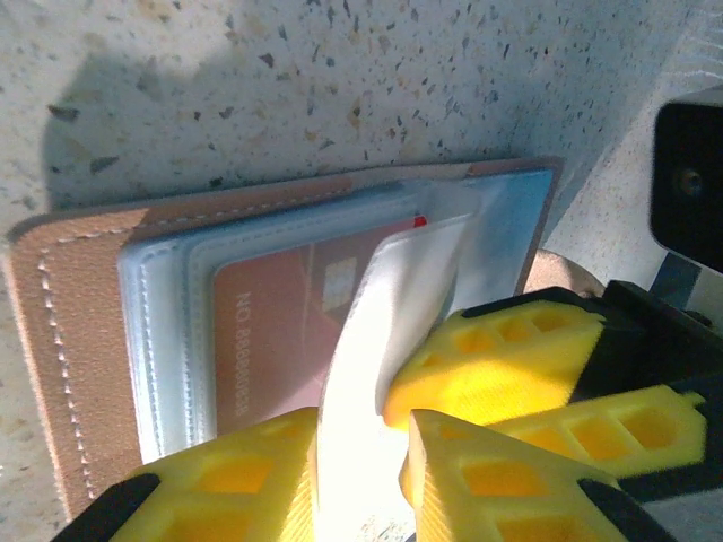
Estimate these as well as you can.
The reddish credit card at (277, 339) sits 9 cm from the camera.
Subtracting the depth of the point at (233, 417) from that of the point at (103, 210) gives -3 cm.
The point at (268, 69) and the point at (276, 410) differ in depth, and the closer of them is the point at (268, 69).
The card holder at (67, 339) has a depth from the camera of 7 cm.
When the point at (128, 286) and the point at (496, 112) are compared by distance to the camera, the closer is the point at (128, 286).
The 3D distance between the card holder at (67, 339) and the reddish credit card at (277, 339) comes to 4 cm.
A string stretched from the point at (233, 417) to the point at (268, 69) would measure 7 cm.
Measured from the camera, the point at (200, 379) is 9 cm away.
